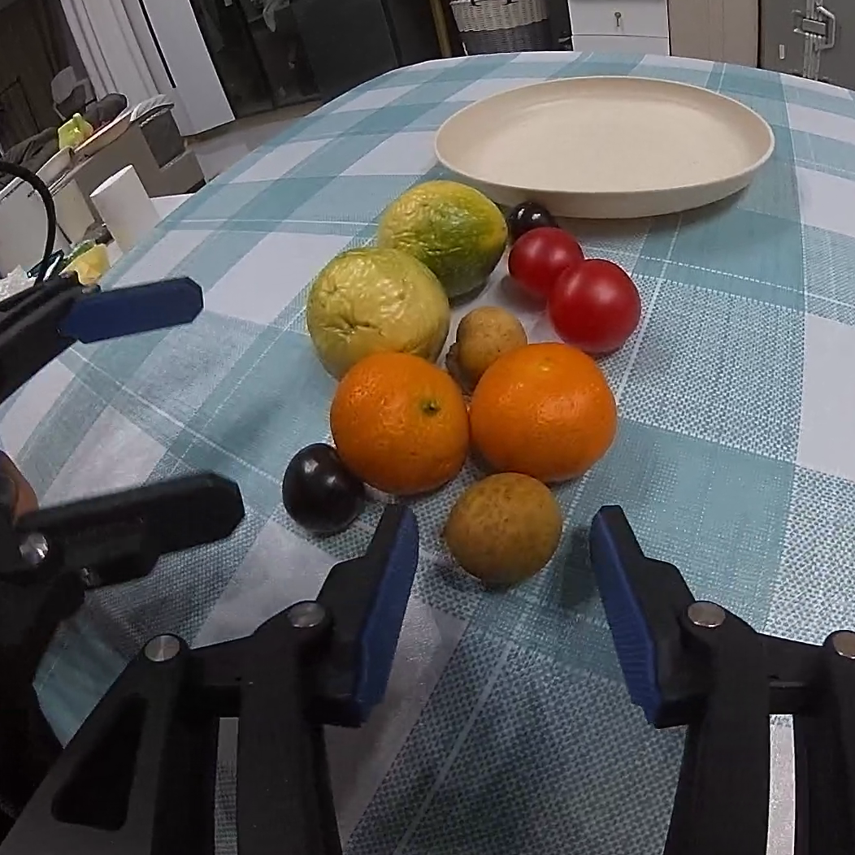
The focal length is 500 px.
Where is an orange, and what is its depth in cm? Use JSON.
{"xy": [543, 414], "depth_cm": 12.1}
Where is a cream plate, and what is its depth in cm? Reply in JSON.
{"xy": [592, 146], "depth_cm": 27.4}
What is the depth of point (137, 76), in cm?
204.9
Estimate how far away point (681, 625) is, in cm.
7.3
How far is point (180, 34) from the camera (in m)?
1.818
